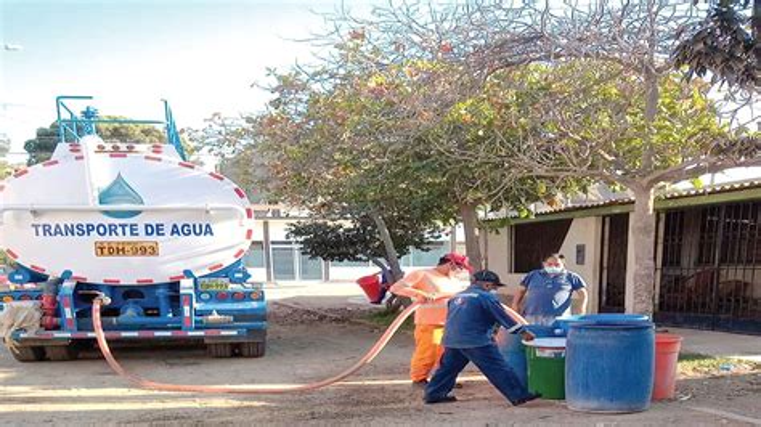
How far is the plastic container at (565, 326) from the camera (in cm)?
672.5
